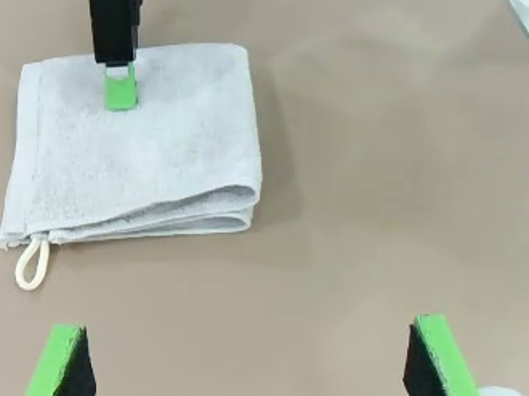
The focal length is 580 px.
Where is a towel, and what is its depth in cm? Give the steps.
Position in the image: (165, 167)
Endpoints: (10, 178), (259, 146)
Size in pixels = √((259 - 10)² + (178 - 146)²) = 251 px
True size ≈ 18.9 cm
Distance = focal length × true size / size in pixels = 580 × 18.9 / 251 = 43.7 cm
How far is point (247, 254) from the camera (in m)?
0.383
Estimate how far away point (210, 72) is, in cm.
47.6
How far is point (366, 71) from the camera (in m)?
0.493
